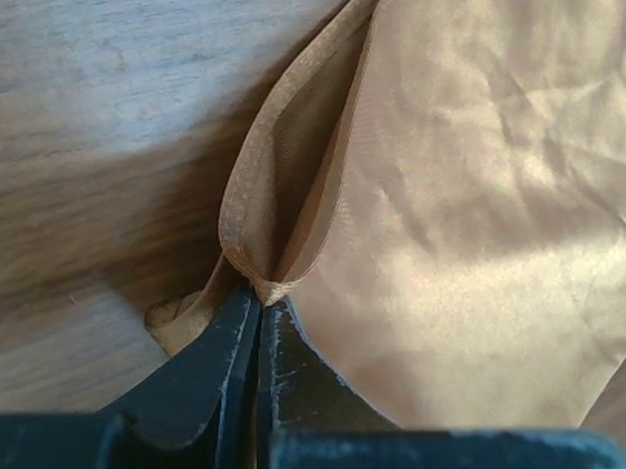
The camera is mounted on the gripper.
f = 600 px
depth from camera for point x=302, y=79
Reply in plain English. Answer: I'd say 179 millimetres.
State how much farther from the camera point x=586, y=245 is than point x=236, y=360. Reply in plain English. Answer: 181 millimetres farther.
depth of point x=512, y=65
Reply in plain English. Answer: Depth: 225 millimetres.
